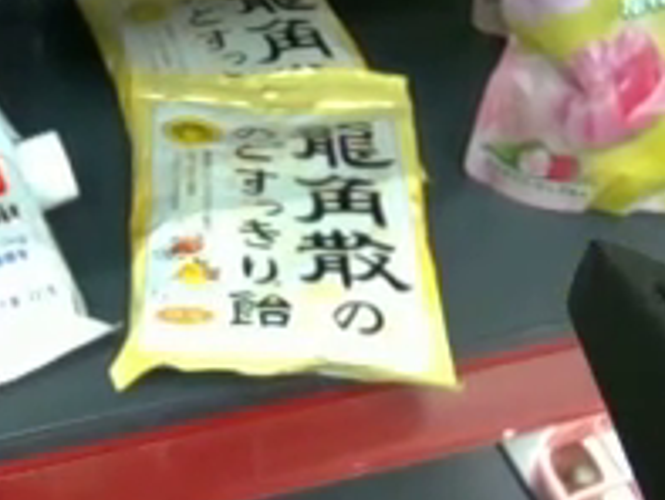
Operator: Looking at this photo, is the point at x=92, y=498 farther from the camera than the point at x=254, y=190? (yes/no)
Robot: no
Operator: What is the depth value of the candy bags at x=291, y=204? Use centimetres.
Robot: It's 48.6 centimetres away.
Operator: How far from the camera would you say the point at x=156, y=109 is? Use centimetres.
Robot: The point at x=156, y=109 sits about 52.5 centimetres away.
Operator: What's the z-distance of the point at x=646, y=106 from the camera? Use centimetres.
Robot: Roughly 52.0 centimetres from the viewpoint.
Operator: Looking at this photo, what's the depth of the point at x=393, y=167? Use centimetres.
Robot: 51.4 centimetres, roughly.
